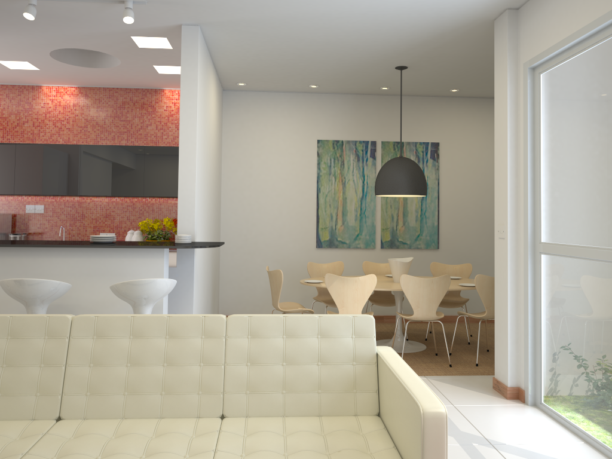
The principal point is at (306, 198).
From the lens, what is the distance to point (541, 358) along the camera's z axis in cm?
404

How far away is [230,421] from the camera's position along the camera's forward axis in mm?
2561

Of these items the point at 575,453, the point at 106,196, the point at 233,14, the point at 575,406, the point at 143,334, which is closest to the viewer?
the point at 143,334

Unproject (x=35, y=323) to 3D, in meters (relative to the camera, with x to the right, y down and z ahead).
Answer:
(-1.37, 0.63, 2.68)

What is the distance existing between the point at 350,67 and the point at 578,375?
156 inches

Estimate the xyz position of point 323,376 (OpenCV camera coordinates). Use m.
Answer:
(0.09, 0.91, 2.70)

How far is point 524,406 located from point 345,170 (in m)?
4.01

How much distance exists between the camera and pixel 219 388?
8.67 feet

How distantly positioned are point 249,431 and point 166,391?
0.47 m

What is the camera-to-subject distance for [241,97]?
733 centimetres

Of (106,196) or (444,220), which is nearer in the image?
(106,196)

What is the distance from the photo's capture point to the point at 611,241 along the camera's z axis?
10.7ft

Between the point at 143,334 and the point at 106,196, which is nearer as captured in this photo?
the point at 143,334

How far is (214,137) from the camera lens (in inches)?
249

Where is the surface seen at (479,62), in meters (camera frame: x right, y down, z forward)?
(1.94, -1.51, 5.90)

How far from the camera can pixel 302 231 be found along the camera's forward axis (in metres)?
7.32

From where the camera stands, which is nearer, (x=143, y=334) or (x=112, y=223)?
(x=143, y=334)

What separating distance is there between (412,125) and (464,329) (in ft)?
9.38

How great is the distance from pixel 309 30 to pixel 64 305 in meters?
3.18

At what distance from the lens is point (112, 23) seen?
4.83 metres

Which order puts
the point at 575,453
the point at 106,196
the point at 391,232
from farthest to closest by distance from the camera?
1. the point at 391,232
2. the point at 106,196
3. the point at 575,453

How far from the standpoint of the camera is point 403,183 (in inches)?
228

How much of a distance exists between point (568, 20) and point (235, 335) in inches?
120
